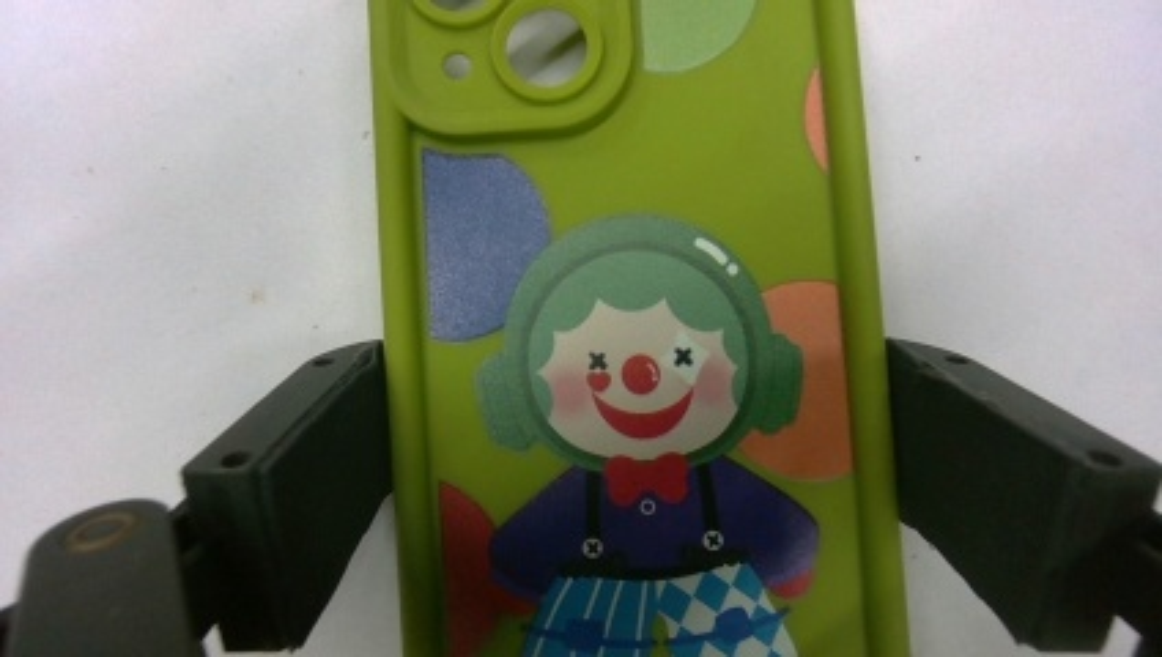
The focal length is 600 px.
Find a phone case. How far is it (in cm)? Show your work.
Pixel: (639, 379)
Edges: (389, 339), (879, 315)
Apparent size = √((879 − 389)² + (339 − 315)²) = 491 px
Physical size ≈ 6.7 cm
Distance = focal length × physical size ÷ apparent size = 600 × 6.7 ÷ 491 = 8.2 cm
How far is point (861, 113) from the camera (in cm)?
8.0
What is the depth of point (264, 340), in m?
0.103
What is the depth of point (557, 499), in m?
0.082
